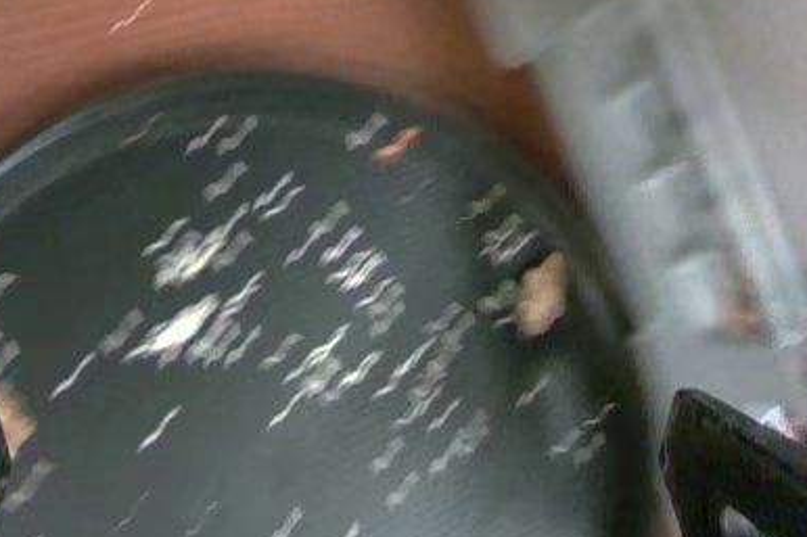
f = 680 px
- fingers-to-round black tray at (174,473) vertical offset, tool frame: Down: 16.3 cm.
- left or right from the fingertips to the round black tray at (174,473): Left.
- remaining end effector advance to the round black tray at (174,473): 13.5 cm.
